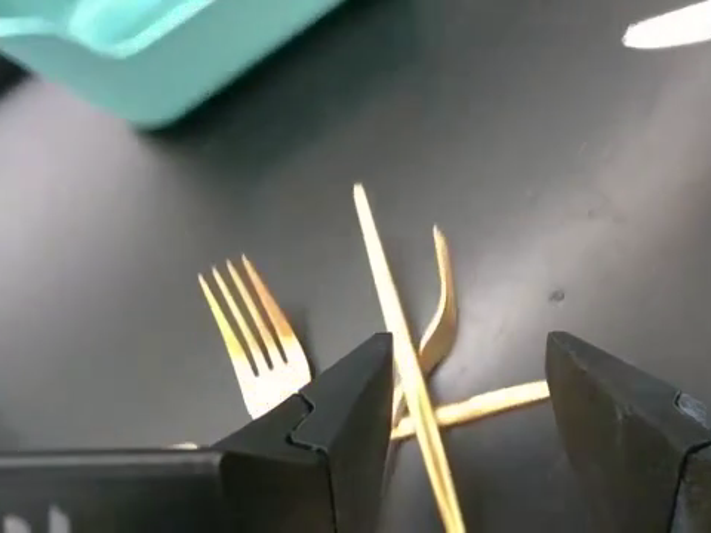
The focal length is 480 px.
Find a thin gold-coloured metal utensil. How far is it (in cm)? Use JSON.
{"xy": [268, 382], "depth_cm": 18.5}
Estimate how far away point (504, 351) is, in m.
0.181
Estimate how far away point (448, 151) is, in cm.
21.4
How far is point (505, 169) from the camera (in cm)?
20.6
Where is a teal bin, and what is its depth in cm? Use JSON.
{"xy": [144, 54], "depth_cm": 19.4}
